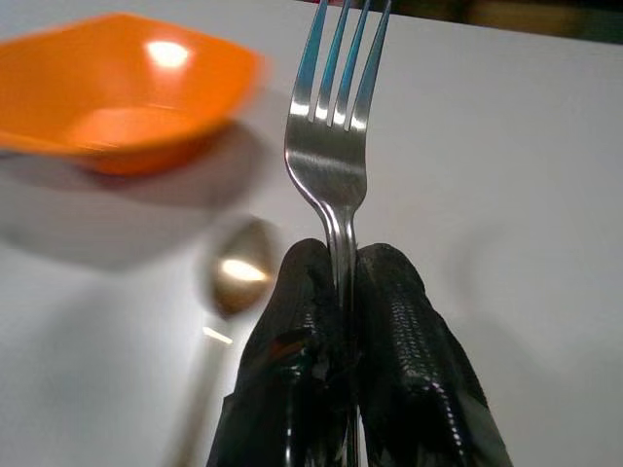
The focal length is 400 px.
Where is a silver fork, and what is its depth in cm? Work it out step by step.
Location: (325, 146)
Edges: (288, 172), (366, 180)
Size in the image = sqrt((366 - 288)^2 + (180 - 172)^2) = 78 px
True size: about 2.3 cm
Distance = focal length * true size / size in the image = 400 * 2.3 / 78 = 11.8 cm
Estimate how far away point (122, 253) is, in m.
0.237
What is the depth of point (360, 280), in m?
0.085
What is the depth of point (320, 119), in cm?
12.2
